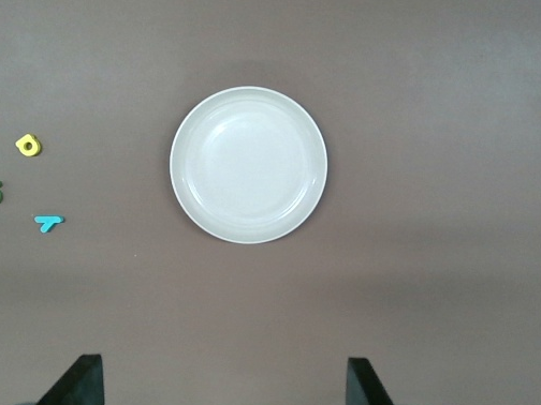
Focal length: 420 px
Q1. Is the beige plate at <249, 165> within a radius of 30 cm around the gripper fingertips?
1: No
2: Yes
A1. 1

